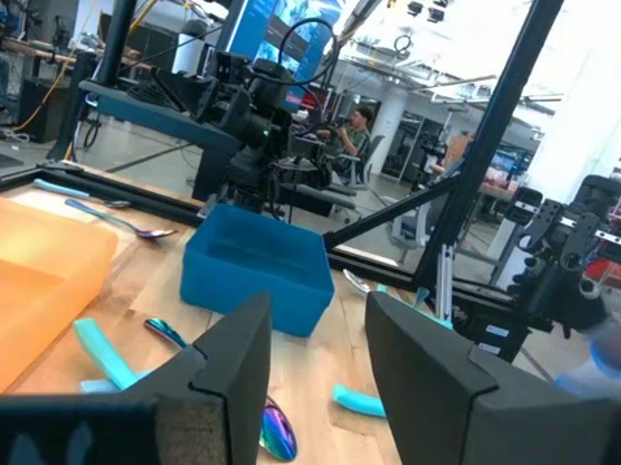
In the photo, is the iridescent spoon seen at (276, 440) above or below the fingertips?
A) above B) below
B

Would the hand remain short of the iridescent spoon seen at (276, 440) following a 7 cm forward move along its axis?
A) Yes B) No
A

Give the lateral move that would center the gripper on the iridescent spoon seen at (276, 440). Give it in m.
left: 0.015 m

